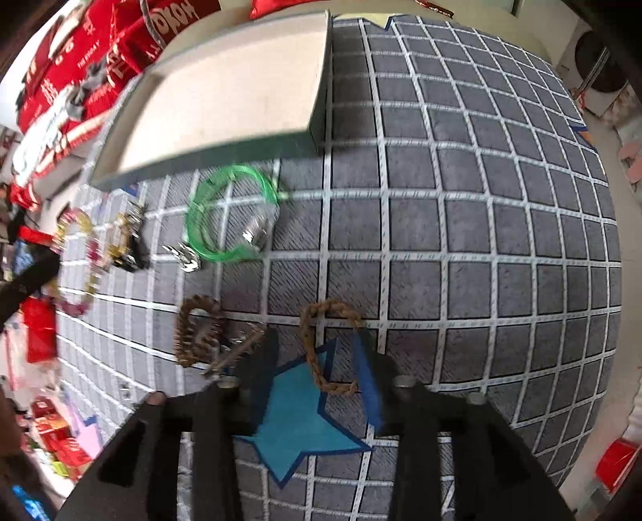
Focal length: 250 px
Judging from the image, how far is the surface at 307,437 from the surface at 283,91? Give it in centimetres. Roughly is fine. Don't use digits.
thirty-nine centimetres
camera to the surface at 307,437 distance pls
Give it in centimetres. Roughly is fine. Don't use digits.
twenty centimetres
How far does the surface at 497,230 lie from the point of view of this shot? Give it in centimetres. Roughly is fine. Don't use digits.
eighteen centimetres
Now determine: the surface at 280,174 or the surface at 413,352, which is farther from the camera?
the surface at 280,174
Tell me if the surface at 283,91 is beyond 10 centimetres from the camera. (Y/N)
Y
